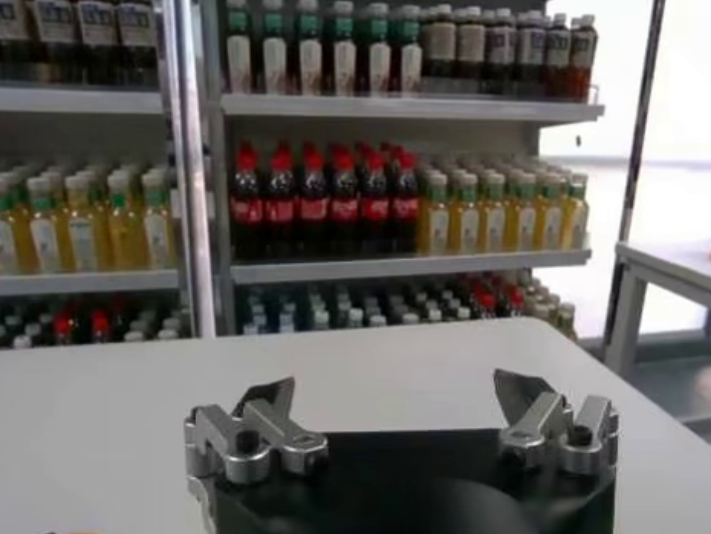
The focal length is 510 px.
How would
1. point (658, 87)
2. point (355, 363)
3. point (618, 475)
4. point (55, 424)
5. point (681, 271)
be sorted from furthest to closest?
point (658, 87) → point (681, 271) → point (355, 363) → point (55, 424) → point (618, 475)

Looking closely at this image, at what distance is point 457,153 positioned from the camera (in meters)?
1.50

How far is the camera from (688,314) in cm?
224.3

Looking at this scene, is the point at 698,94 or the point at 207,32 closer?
the point at 207,32

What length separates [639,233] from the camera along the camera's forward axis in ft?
6.62

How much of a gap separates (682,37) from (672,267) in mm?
1358

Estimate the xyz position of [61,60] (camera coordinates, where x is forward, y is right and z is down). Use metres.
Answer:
(1.028, -0.573, -0.404)

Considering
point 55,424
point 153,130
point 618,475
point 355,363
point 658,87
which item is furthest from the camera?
point 658,87

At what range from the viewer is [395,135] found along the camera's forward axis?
4.783 ft

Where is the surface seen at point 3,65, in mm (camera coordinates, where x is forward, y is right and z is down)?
(1004, -667, -383)

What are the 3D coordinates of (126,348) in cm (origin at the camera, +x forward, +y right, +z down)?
(57.9, -25.6, 9.1)

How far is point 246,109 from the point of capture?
3.429 feet

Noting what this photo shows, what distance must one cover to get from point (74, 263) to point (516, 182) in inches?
39.31

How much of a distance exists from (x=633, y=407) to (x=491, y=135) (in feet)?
3.91

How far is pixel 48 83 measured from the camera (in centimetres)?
103.0

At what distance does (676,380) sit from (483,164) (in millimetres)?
1418

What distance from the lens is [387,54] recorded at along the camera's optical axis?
43.47 inches

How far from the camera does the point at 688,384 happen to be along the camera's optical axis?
198.8 cm

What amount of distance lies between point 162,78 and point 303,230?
40.4 centimetres

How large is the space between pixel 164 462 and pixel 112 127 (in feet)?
3.85

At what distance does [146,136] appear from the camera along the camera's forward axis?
1363 mm

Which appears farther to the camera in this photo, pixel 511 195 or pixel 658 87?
pixel 658 87

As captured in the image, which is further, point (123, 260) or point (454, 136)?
point (454, 136)
